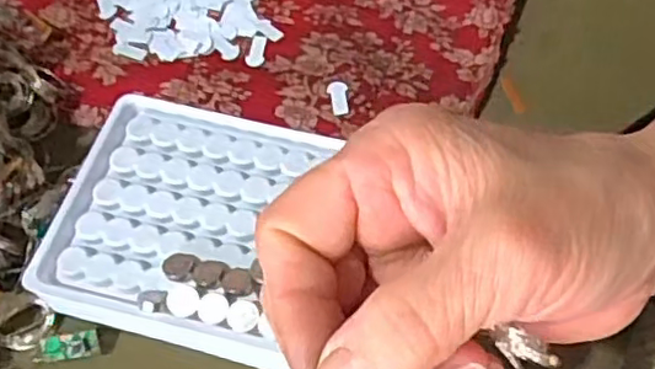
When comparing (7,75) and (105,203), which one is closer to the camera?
(105,203)

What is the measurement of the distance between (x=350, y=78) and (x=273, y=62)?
0.132 feet

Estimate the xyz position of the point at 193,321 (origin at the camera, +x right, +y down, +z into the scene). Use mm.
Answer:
(-49, 50, 269)

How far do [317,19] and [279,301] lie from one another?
0.720 ft

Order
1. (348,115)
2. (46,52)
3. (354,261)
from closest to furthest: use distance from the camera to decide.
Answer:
(354,261) → (348,115) → (46,52)

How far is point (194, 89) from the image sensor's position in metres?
0.354

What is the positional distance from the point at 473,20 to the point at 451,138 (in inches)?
8.02

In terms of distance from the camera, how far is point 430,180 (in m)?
0.179

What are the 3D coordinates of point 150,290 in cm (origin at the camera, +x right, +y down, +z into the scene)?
(-6.6, 4.0, 28.0)

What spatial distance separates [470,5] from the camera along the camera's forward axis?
1.213 feet

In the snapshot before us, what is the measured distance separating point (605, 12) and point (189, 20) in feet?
0.714

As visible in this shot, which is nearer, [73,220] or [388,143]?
[388,143]

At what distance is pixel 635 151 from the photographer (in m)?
0.186

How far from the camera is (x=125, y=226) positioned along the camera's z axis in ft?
0.974

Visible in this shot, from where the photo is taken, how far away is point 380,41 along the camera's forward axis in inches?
14.27

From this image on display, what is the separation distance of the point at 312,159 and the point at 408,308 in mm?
153

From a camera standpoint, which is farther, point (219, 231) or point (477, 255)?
point (219, 231)

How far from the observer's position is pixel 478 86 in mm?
350

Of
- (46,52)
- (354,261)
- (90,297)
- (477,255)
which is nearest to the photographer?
(477,255)

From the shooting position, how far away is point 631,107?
363 millimetres

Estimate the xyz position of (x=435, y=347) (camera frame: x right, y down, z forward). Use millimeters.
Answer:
(24, 37, 161)

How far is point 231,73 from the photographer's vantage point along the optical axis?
1.184ft
